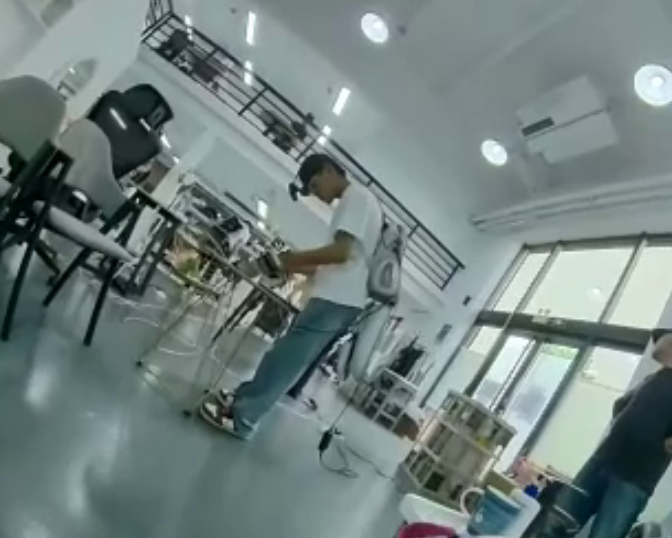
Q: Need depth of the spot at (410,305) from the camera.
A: 278.7 in
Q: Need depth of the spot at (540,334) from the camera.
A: 160.3 in
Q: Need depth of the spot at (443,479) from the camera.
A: 88.4 in
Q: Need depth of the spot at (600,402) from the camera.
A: 102.6 in
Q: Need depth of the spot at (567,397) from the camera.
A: 119.5 in
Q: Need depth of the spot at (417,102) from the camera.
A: 260.7 in
